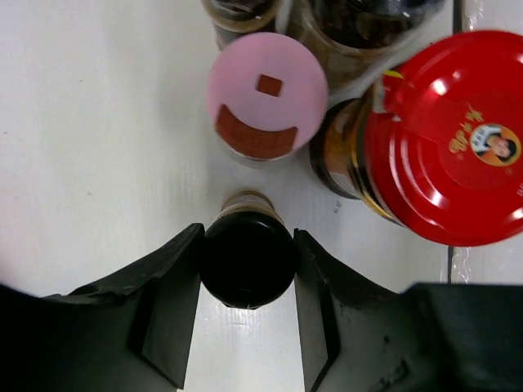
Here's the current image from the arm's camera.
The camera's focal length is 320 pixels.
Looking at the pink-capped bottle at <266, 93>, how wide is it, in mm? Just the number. 45
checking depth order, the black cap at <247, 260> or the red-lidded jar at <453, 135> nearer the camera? red-lidded jar
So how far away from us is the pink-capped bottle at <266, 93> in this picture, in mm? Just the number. 120
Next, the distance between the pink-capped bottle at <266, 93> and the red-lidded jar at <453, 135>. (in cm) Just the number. 6.4
